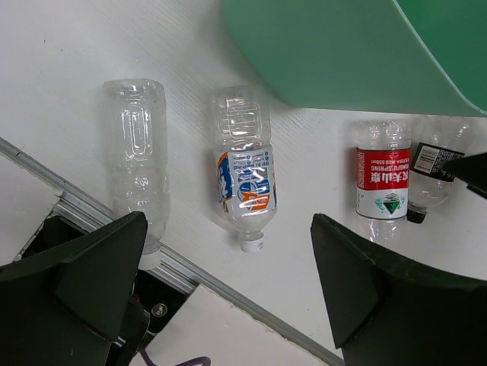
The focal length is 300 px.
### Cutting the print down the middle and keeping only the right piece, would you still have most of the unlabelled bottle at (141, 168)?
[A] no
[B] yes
A

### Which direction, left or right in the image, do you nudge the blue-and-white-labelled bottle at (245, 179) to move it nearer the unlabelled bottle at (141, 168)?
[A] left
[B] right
A

